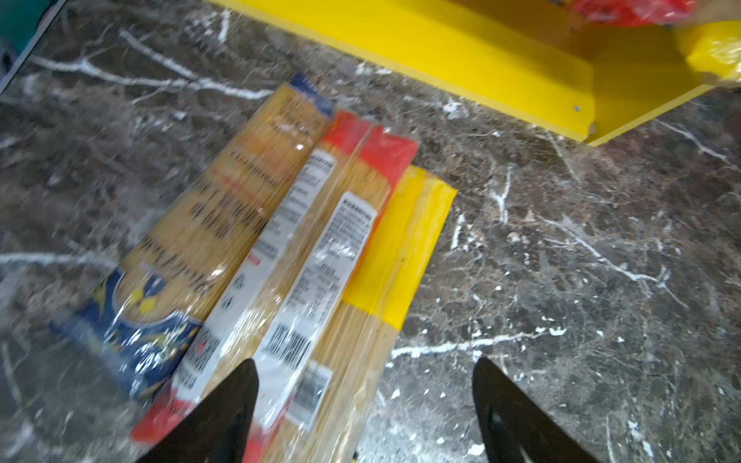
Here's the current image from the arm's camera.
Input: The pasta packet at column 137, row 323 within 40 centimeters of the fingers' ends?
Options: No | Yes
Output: Yes
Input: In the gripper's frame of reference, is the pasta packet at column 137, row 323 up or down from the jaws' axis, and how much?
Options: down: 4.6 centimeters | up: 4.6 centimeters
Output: down: 4.6 centimeters
